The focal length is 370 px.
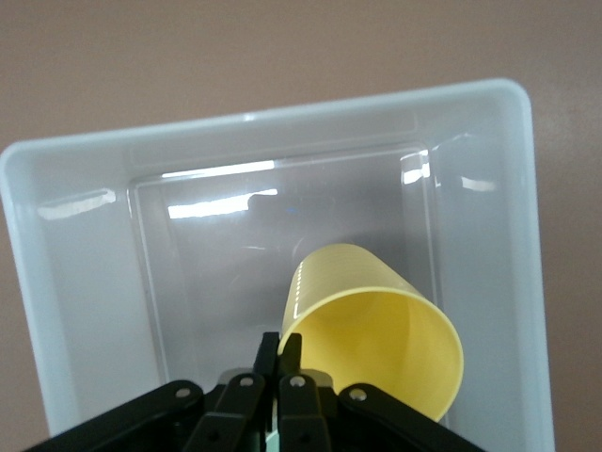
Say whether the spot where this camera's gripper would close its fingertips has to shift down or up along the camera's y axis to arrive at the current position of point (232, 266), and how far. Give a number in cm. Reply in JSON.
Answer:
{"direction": "up", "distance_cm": 3.6}

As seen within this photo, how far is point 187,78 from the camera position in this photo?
0.845ft

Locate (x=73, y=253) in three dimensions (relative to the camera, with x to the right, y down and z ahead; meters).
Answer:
(-0.125, 0.013, 0.197)

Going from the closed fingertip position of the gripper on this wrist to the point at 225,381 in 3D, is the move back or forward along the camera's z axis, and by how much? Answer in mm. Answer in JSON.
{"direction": "back", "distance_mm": 39}

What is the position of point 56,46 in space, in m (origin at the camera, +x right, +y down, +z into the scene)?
(-0.174, -0.129, 0.255)

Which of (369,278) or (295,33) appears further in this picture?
(295,33)

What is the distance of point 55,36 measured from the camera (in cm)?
25.4

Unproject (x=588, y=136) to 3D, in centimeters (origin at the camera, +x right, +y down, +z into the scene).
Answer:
(20.9, -6.9, 26.5)

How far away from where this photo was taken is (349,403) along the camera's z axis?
4.17 inches

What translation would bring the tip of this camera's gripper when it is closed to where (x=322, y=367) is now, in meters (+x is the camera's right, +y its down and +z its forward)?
(0.020, 0.014, 0.037)

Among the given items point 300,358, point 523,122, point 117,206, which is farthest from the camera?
point 117,206

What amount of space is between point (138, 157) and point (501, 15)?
0.868ft

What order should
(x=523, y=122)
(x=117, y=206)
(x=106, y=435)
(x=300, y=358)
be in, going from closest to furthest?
(x=106, y=435)
(x=300, y=358)
(x=523, y=122)
(x=117, y=206)

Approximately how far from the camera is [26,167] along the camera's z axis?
0.167 metres

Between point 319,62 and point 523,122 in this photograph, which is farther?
point 319,62

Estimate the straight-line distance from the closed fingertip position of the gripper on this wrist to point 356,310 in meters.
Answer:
0.091

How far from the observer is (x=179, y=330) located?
27.2cm

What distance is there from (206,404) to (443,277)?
0.209 metres

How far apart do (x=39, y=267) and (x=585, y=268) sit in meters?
0.353

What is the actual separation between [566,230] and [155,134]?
28.8cm

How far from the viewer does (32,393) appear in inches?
10.78

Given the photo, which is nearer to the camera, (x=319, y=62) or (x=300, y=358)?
(x=300, y=358)

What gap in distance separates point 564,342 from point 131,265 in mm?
330

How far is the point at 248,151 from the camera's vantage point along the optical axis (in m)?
0.230

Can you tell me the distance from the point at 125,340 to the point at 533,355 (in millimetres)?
237

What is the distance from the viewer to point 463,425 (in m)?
0.276

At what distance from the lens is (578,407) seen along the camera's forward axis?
0.924 ft
